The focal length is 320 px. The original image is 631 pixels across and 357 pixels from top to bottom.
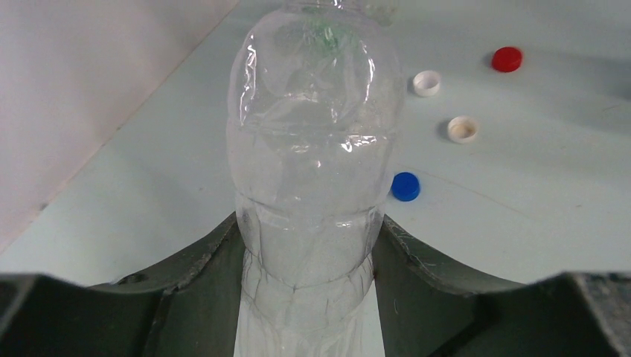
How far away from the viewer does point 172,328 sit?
0.205ft

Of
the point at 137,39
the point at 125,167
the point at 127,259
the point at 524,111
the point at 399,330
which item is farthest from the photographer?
the point at 137,39

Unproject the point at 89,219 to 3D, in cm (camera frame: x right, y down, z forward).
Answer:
(-34.0, 5.9, 47.2)

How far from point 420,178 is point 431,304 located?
0.941ft

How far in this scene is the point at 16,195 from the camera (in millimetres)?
498

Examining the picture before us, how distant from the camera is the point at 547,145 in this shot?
1.056 ft

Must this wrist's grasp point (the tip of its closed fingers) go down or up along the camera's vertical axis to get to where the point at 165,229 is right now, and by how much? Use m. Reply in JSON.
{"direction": "down", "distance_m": 0.048}

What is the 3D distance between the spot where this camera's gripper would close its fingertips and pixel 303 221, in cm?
5.2

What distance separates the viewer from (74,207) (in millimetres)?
496

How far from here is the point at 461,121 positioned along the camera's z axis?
35.6cm

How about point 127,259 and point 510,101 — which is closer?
point 510,101

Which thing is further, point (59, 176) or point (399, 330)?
point (59, 176)

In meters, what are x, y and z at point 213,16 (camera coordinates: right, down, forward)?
(-0.207, -0.324, 0.632)

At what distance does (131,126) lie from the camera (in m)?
0.553

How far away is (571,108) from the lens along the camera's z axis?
0.332 m

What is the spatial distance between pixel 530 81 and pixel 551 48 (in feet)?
0.181

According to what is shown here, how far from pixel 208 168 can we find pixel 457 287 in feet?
1.394

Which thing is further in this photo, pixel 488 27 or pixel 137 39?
pixel 137 39

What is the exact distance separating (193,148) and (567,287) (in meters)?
0.493

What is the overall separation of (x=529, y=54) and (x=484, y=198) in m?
0.200

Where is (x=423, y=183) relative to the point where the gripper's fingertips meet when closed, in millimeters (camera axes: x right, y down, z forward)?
(116, -13, 193)

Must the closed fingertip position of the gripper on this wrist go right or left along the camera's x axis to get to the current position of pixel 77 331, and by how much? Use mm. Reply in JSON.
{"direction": "left", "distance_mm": 29}

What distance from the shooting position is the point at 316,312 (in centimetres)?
10.9

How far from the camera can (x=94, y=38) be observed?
0.496 meters

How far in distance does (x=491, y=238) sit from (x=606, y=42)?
270mm

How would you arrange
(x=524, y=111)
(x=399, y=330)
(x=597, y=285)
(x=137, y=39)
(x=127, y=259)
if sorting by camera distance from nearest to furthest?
(x=597, y=285) → (x=399, y=330) → (x=524, y=111) → (x=127, y=259) → (x=137, y=39)

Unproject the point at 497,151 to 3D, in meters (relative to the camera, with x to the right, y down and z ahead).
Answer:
(0.189, -0.029, 0.334)
